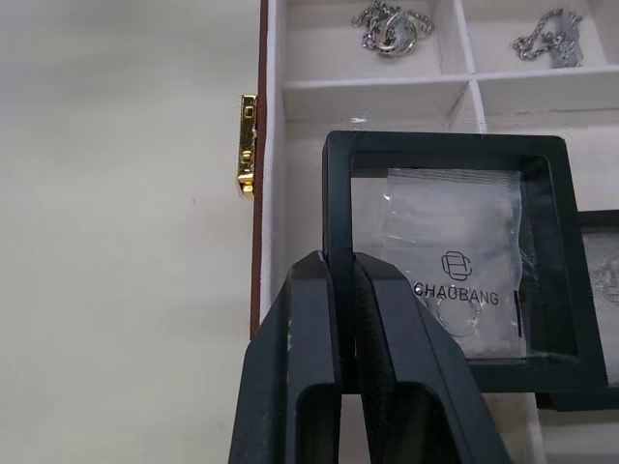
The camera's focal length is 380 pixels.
what depth is point (603, 115) at
Give it in millimeters. -> 164 mm
what depth is point (445, 219) at
Give it in millimeters. -> 108 mm
what depth is point (578, 327) at
Give it in millimeters. -> 94 mm
